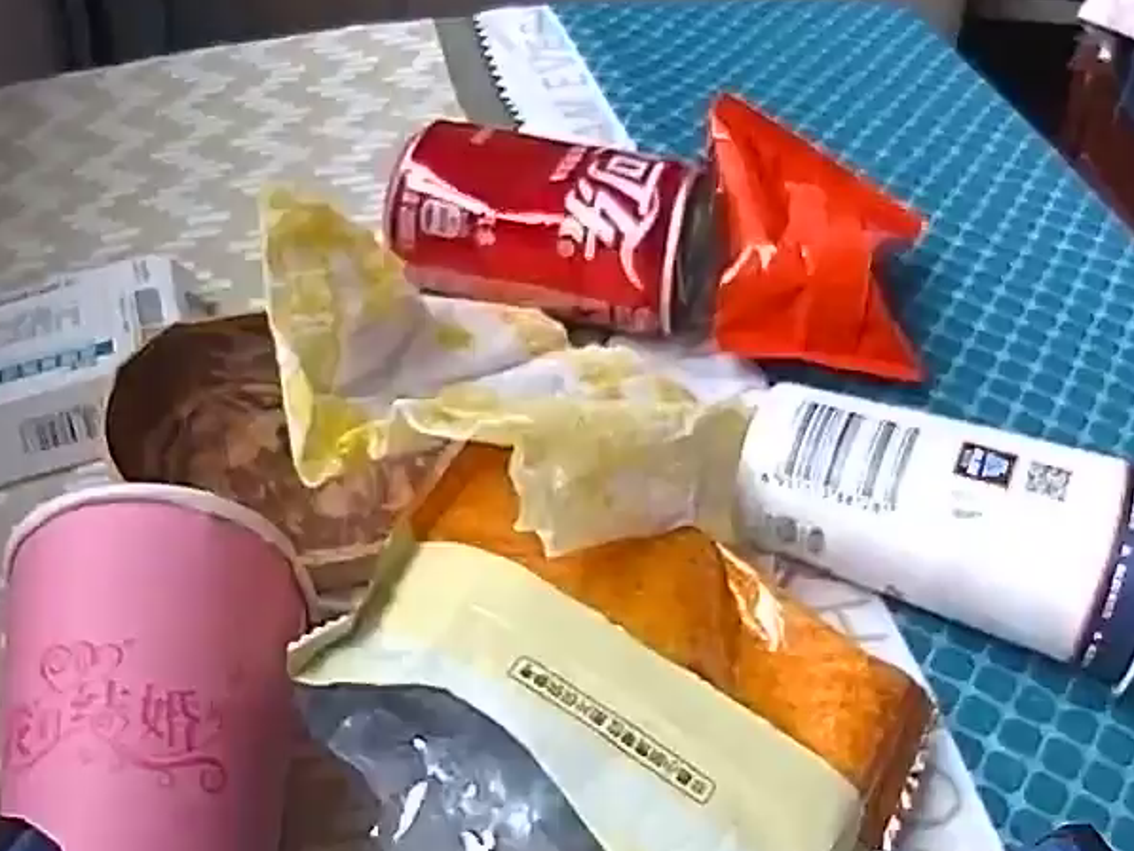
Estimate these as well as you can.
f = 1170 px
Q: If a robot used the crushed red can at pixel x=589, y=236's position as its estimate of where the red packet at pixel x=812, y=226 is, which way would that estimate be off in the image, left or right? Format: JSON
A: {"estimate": "left"}
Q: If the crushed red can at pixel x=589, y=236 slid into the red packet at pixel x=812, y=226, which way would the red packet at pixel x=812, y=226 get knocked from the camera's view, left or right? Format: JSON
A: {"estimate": "right"}
